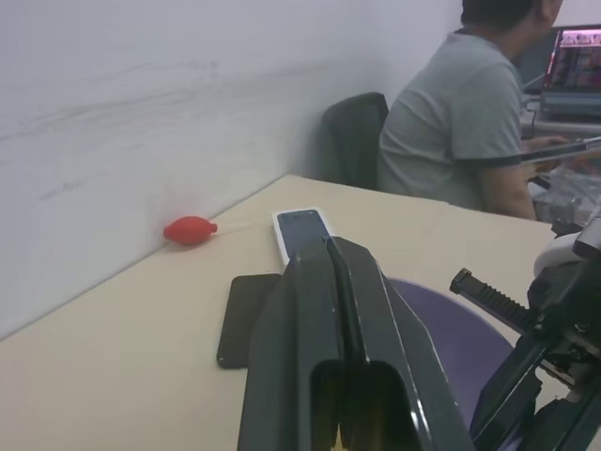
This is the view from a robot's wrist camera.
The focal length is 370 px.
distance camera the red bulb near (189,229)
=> 60 cm
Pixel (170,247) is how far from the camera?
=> 61 cm
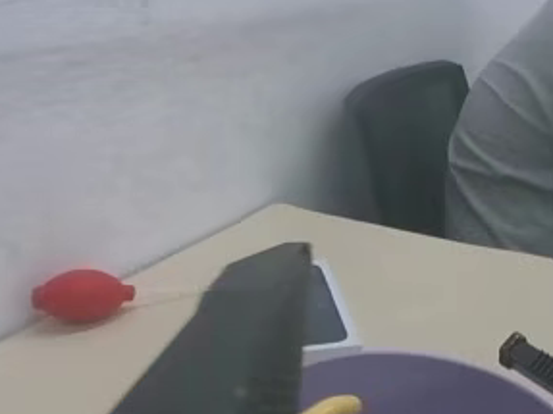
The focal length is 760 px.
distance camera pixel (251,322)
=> 8 cm
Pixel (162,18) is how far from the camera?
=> 80 cm
